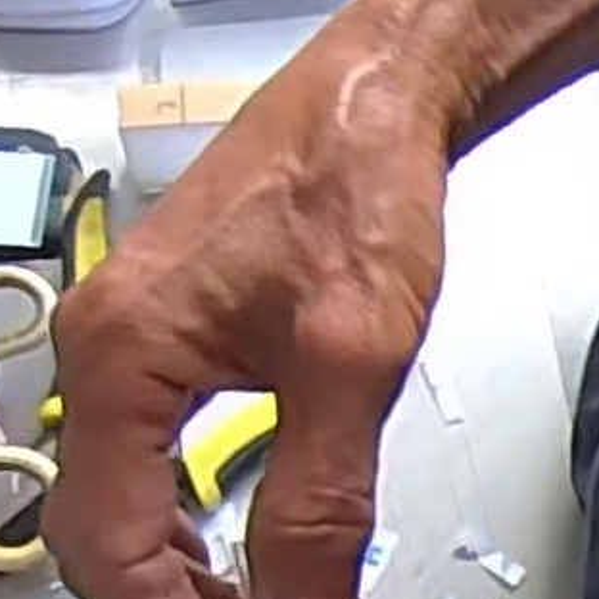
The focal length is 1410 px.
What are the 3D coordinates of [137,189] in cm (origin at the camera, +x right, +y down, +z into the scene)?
(-6.4, -4.3, 55.1)

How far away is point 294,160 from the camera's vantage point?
0.916ft

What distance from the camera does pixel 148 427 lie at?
0.27 metres

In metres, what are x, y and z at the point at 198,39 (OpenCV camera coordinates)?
(-0.042, -0.109, 0.587)

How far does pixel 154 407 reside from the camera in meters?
0.27

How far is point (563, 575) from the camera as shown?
483 mm

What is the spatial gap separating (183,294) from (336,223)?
0.108 feet

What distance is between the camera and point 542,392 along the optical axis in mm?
511

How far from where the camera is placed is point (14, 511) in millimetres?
497

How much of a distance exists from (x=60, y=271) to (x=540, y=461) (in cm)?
19.3

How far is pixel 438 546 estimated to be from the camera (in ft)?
1.60

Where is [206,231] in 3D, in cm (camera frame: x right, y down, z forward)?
(-1.8, -1.3, 27.3)

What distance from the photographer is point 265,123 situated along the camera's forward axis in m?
0.29

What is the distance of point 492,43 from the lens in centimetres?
30.7
